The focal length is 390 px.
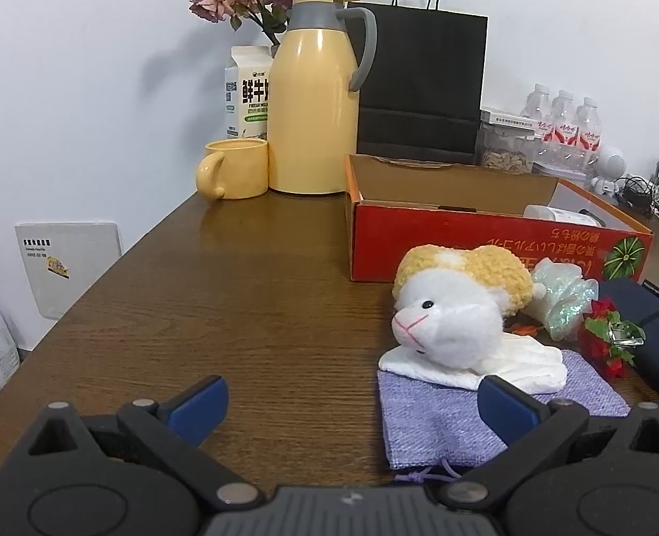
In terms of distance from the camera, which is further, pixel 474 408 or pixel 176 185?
pixel 176 185

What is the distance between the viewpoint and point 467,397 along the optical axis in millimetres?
194

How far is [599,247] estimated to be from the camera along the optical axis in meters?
0.318

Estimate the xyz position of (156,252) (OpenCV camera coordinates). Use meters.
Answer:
(-0.186, -0.017, 0.395)

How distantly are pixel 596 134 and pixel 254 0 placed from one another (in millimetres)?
738

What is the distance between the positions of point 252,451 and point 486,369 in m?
0.134

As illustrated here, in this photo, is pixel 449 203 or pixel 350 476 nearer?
pixel 350 476

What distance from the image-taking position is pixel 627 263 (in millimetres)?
327

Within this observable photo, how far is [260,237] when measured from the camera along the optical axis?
43.3 cm

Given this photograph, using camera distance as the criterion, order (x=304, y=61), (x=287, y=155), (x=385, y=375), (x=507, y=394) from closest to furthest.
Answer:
(x=507, y=394) < (x=385, y=375) < (x=304, y=61) < (x=287, y=155)

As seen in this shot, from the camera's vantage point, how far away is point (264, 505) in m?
0.057

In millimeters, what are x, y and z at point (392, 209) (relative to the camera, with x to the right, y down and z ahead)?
(50, -47, 307)

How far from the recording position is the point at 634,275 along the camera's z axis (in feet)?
1.096

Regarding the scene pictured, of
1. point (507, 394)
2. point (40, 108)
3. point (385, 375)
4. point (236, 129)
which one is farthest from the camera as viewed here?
point (40, 108)

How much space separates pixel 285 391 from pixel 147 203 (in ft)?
2.644

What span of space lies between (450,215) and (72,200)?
0.987 meters

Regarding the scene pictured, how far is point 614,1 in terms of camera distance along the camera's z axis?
1.842 feet

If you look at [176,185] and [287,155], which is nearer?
[287,155]

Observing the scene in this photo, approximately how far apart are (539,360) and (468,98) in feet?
1.841

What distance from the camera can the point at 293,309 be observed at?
0.306 metres

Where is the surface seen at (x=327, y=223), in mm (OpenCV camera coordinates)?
(-2, -54, 474)

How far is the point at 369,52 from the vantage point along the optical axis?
1.579 ft

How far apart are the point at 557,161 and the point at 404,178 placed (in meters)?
0.430
